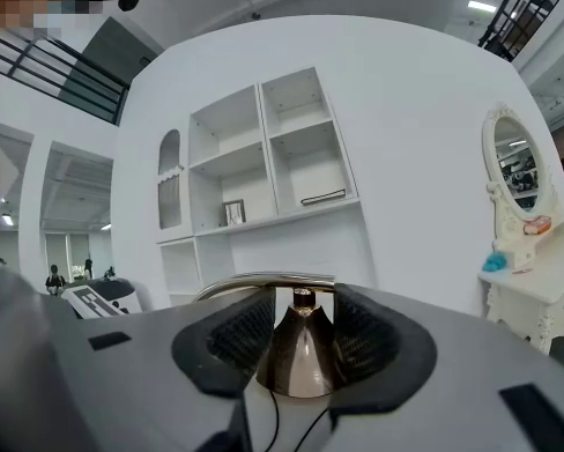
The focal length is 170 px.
checking depth order, the point at (280, 128) or the point at (400, 147) nearer the camera?
a. the point at (400, 147) b. the point at (280, 128)
a. the point at (400, 147)
Is the point at (403, 60) nearer the camera than the point at (305, 56), or is it the reverse?
a. the point at (403, 60) b. the point at (305, 56)
a. the point at (403, 60)
How far back from the lens is the point at (169, 145)?
a. 47 cm b. 83 cm
b. 83 cm
please estimate depth for the point at (340, 242)
a. 165 cm b. 79 cm
b. 79 cm
